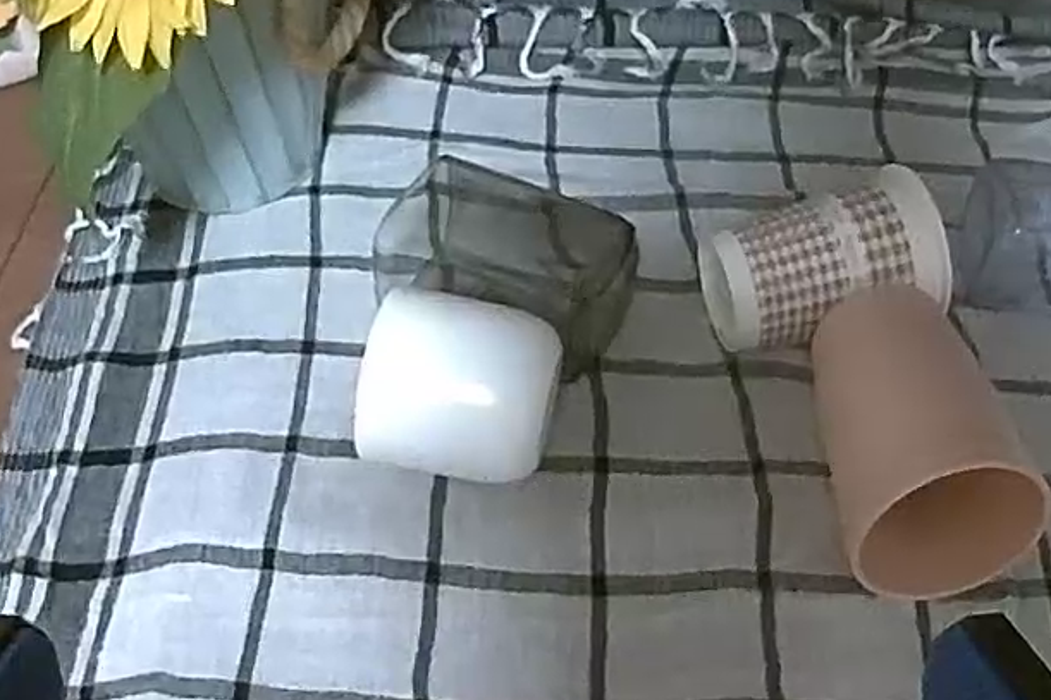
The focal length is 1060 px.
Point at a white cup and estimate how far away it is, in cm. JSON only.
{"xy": [461, 377], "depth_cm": 36.3}
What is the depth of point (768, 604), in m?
0.359
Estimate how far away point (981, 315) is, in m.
0.456
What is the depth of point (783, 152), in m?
0.537
